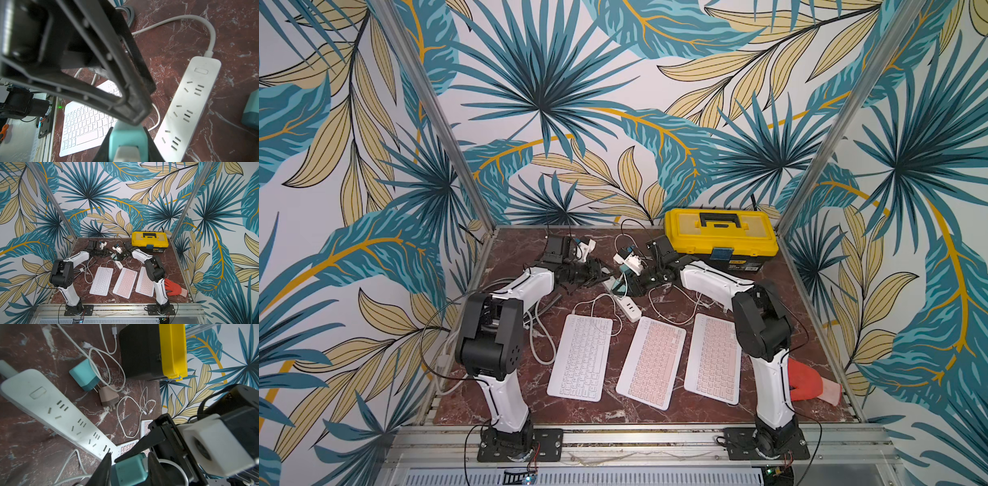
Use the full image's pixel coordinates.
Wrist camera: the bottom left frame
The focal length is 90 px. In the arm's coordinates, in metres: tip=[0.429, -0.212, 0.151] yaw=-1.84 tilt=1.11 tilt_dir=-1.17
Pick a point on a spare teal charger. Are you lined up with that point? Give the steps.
Spare teal charger: pixel (84, 375)
Spot straight below the gripper: (129, 455)
Offset right in the picture ≈ 0.005 m, ignoring height (the point only appears left of the landing spot because of the viewpoint)
Offset up in the picture ≈ 0.108 m
Picture right, in the arm's axes = (cos(yaw), sin(yaw)) = (cos(-1.84), sin(-1.84)) = (-0.266, -0.964)
Picture up, in the arm's axes = (-sin(yaw), cos(yaw)) = (0.964, -0.266)
Move = offset right × picture right + offset up × picture up = 0.005 × (-0.266, -0.964) + 0.108 × (0.964, -0.266) = (0.103, -0.034) m
New position = tip + move = (0.429, -0.212) + (0.103, -0.034) = (0.532, -0.246) m
Distance to move = √(0.103² + (-0.034)²) = 0.108 m
Lined up (within 0.02 m)? 0.108 ≥ 0.02, so no
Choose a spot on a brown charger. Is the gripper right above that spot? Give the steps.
Brown charger: pixel (107, 397)
Spot straight below the gripper: (129, 455)
Offset right in the picture ≈ 0.064 m, ignoring height (the point only appears left of the landing spot because of the viewpoint)
Offset up in the picture ≈ 0.081 m
Picture right, in the arm's axes = (cos(yaw), sin(yaw)) = (cos(-1.84), sin(-1.84)) = (-0.266, -0.964)
Picture up, in the arm's axes = (-sin(yaw), cos(yaw)) = (0.964, -0.266)
Move = offset right × picture right + offset up × picture up = 0.064 × (-0.266, -0.964) + 0.081 × (0.964, -0.266) = (0.061, -0.083) m
New position = tip + move = (0.429, -0.212) + (0.061, -0.083) = (0.490, -0.295) m
Distance to move = √(0.061² + (-0.083)²) = 0.103 m
Lined up (within 0.02 m)? 0.103 ≥ 0.02, so no
